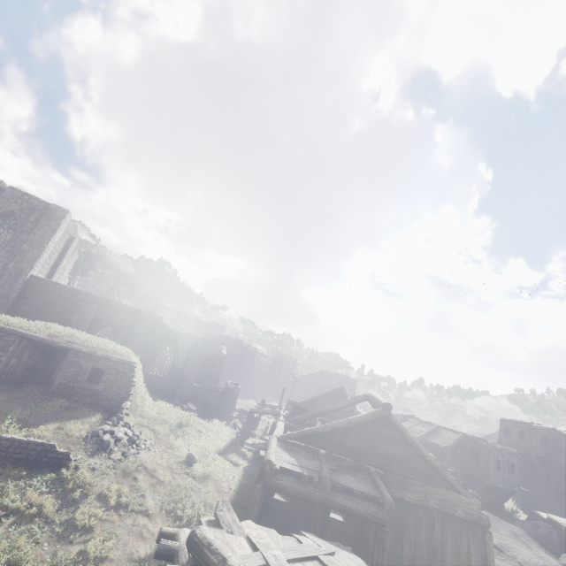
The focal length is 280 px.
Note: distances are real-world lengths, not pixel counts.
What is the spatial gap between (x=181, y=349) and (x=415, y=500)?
1553 inches

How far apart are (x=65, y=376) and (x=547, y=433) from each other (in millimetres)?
43932

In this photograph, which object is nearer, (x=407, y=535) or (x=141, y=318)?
(x=407, y=535)

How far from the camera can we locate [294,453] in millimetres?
12070

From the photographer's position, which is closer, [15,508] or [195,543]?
[195,543]

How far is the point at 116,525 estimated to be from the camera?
970 centimetres

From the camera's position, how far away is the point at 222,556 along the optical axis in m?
5.02

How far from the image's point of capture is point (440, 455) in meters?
28.8

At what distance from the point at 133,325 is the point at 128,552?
19.0 meters

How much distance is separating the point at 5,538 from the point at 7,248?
71.9ft

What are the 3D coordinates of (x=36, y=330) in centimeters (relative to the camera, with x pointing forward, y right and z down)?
(1641, -1428, 274)

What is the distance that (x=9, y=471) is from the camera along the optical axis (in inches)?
401

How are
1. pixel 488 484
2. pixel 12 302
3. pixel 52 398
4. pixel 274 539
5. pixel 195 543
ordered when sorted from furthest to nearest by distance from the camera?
pixel 488 484 → pixel 12 302 → pixel 52 398 → pixel 274 539 → pixel 195 543

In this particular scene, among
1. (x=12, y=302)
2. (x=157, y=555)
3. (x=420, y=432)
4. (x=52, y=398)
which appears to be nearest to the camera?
(x=157, y=555)

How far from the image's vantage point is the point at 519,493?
3147 centimetres

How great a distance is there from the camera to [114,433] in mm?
13805

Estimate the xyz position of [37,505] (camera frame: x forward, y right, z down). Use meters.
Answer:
(9.20, -7.97, 7.23)

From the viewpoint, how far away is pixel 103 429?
1383 cm

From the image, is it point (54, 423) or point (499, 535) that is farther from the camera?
point (499, 535)

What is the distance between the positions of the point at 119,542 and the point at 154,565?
1336 mm

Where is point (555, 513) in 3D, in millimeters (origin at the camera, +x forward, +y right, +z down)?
(27297, 26316, 22221)

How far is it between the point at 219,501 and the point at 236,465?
413 inches

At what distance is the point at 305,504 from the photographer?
11.8 meters
